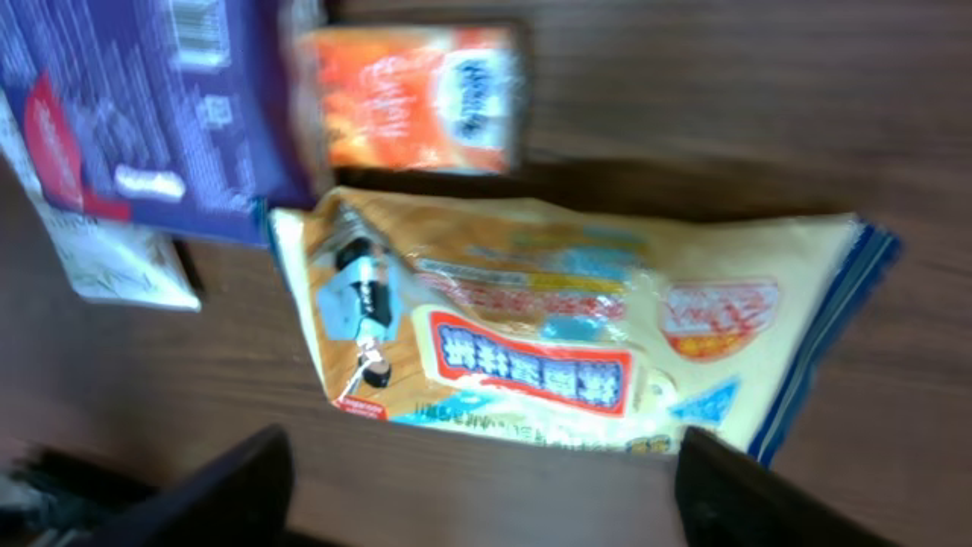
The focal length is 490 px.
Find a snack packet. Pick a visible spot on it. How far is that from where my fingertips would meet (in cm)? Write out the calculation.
Where the fingertips would meet: at (480, 452), depth ~ 9.5 cm
Snack packet: at (518, 319), depth ~ 19.5 cm
Forward = object depth - fingertip depth = 19.5 - 9.5 = 10.0 cm
Right of the fingertips ~ 1.5 cm
Down from the fingertips ~ -1.6 cm
Distance = sqrt(forward**2 + right**2 + down**2) = sqrt(10.0**2 + 1.5**2 + (-1.6)**2) = 10.2 cm
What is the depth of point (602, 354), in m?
0.195
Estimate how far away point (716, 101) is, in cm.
17.3
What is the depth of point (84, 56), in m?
0.170
